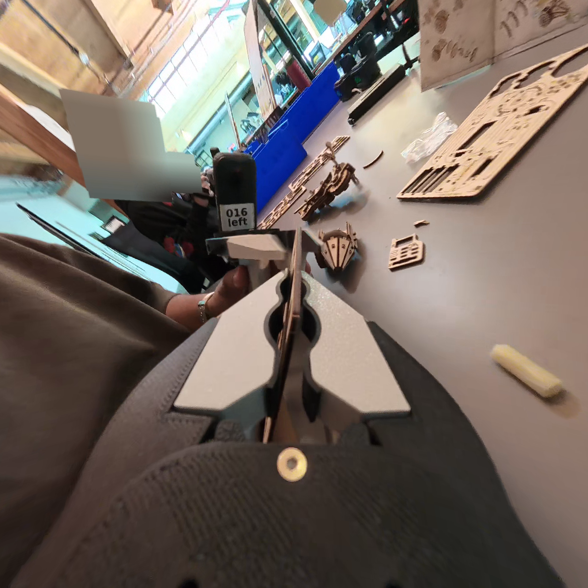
the spot at pixel (383,274) to the spot at pixel (294,111) dist (mm): 919
the spot at pixel (294,111) depth estimate (mm): 880
the spot at pixel (50,249) minus the spot at pixel (84,379) depth (mm): 94
lens-to-spot at pixel (473,282) distance (mm): 157
distance from the spot at pixel (521,477) to the spot at pixel (84,379) (mm): 332
